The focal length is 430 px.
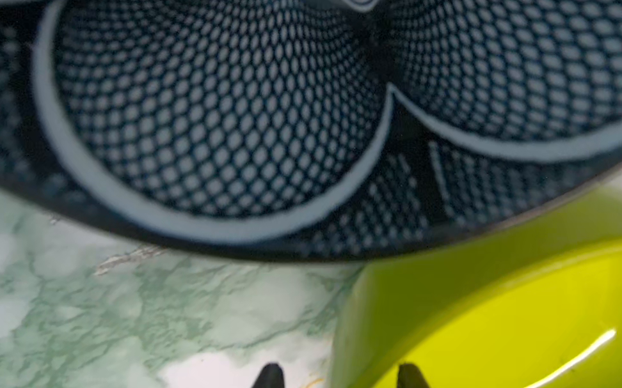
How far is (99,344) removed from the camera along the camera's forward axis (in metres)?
0.138

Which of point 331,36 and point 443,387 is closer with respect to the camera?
point 331,36

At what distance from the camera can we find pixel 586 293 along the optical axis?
0.406 feet

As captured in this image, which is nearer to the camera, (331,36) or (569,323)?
(331,36)

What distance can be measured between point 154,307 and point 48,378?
43mm

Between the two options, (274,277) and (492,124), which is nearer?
(492,124)

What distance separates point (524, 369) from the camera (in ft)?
0.448

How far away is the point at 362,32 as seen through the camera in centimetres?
7.2

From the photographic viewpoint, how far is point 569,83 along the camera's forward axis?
0.053 meters

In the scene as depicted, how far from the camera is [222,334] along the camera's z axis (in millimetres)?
139

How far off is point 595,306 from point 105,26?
0.457 feet

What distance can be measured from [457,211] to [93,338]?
12.4cm

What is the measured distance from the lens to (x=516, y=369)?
0.447 feet

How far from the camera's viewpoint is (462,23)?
0.065 metres

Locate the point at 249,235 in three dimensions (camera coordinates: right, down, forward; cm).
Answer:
(-0.7, 0.4, 5.1)

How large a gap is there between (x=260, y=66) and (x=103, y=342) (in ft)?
0.362

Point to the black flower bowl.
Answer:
(228,82)

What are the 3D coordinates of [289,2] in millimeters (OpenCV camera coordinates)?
(-3, -31, 71)
